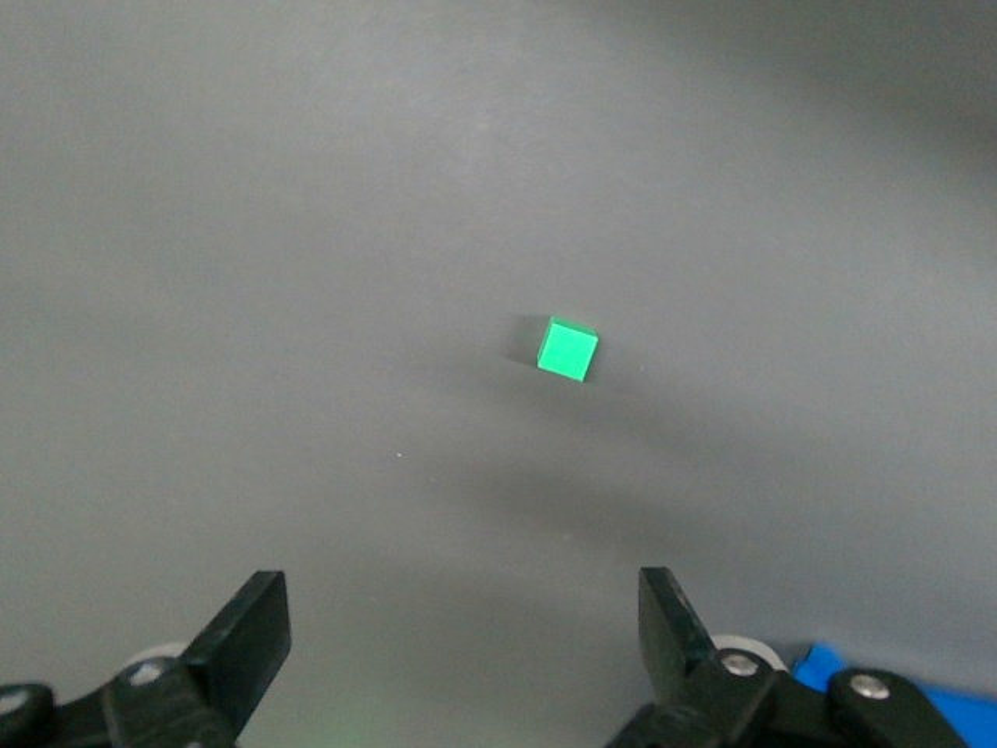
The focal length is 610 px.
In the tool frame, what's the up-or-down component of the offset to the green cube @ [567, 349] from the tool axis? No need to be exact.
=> 59 millimeters up
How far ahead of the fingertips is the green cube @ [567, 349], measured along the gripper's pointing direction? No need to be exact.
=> approximately 305 millimeters
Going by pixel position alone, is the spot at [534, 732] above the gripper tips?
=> no
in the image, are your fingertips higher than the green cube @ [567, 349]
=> no
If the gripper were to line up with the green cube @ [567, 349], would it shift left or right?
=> right
